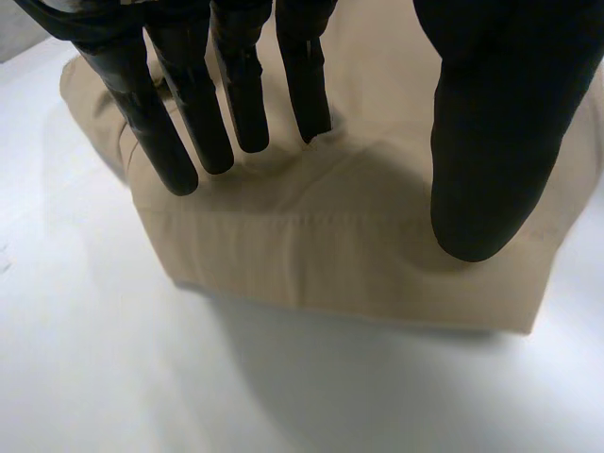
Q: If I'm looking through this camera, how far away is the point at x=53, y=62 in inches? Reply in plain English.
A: Approximately 23.5 in.
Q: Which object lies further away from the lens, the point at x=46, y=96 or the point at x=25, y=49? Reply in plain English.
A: The farther one is the point at x=25, y=49.
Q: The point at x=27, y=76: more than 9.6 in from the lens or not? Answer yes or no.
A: Yes
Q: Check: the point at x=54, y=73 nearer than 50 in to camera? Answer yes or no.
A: Yes
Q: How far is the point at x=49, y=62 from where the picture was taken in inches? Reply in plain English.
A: Depth: 23.6 in.
